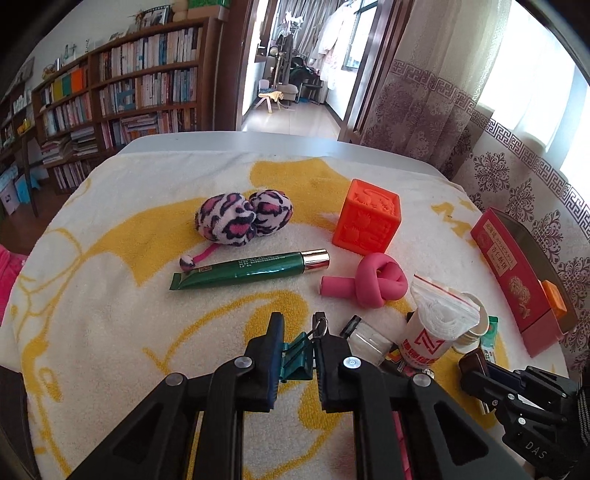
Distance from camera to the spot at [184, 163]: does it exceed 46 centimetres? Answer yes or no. no
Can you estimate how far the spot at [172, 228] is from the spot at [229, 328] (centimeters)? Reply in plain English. They're about 12 centimetres apart.
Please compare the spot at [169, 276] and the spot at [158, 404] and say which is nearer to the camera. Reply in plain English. the spot at [158, 404]
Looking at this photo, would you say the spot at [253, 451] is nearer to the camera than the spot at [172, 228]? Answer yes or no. yes
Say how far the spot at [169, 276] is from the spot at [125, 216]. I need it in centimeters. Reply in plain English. I'd say 11 centimetres.
